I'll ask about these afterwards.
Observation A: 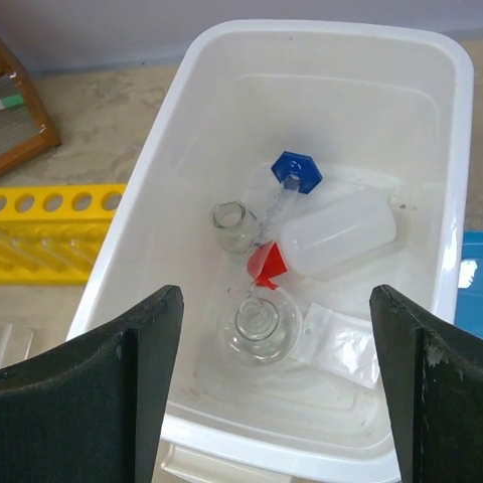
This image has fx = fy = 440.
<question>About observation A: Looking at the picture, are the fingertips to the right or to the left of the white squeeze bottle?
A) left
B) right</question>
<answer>A</answer>
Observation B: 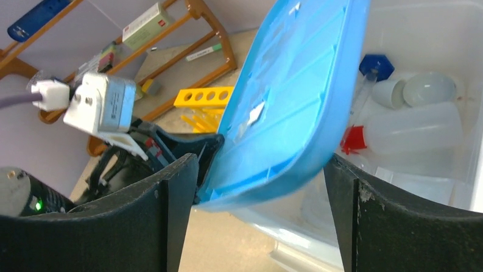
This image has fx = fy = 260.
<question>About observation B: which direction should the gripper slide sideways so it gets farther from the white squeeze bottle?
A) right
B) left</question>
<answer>B</answer>
